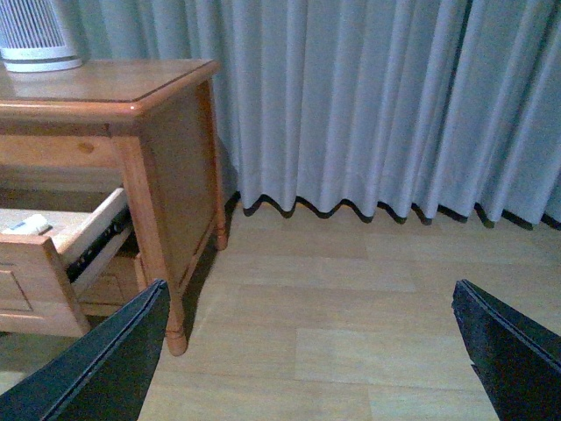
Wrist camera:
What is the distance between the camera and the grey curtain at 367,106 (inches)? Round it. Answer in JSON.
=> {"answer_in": 38}
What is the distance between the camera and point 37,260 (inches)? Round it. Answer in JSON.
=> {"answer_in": 14}
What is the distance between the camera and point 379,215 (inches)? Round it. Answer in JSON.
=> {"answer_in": 46}
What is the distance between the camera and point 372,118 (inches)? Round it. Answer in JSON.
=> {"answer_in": 38}
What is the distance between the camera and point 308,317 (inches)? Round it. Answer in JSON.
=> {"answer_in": 31}
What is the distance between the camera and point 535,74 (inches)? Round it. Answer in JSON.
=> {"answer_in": 34}
